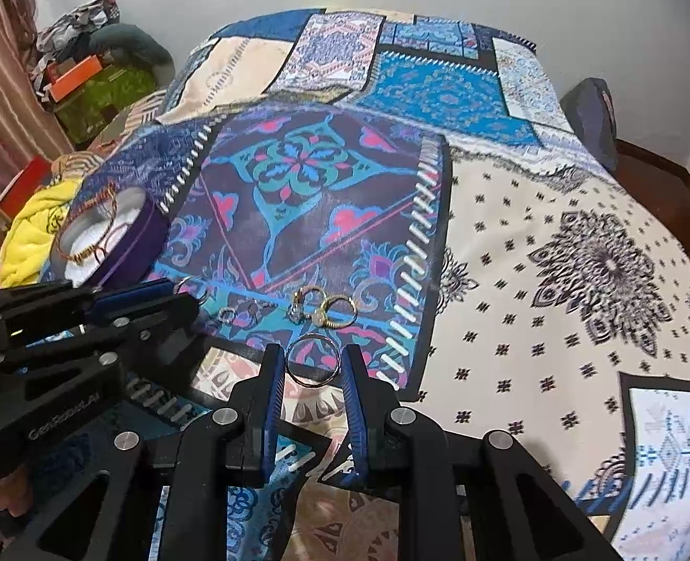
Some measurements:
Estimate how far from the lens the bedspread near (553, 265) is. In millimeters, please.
It's about 151 millimetres away.

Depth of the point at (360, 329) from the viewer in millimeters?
Close to 173 millimetres.

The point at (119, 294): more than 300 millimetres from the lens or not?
no

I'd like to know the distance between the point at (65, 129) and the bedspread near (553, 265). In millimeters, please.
Just about 2050 millimetres.

